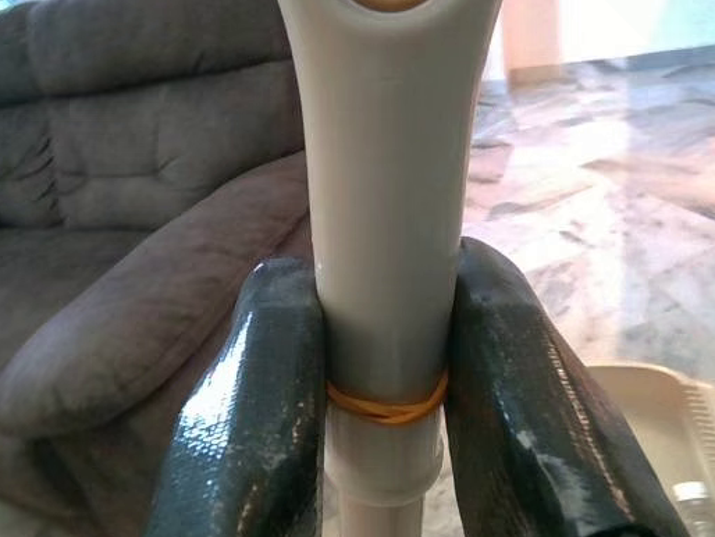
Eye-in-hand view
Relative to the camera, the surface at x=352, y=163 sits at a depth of 6.8 centimetres.
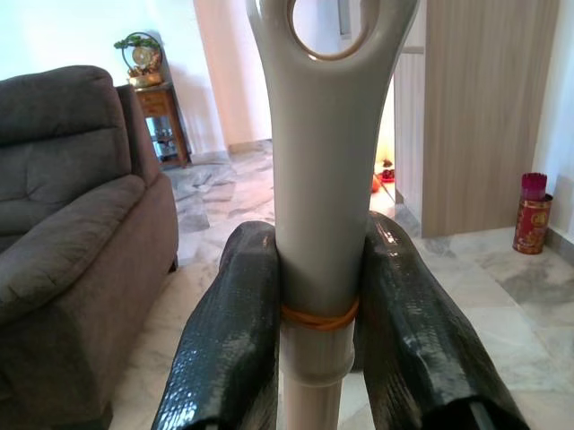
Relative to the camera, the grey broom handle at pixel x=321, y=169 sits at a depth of 6.7 centimetres.
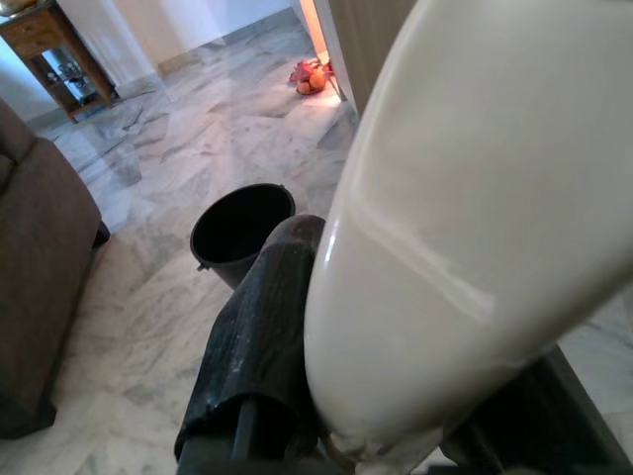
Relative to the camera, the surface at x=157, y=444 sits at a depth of 91.0 centimetres.
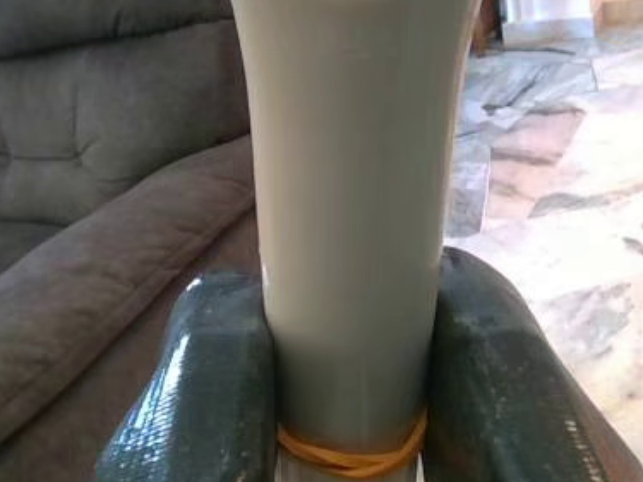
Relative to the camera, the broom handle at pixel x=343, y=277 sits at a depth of 7.2 centimetres.
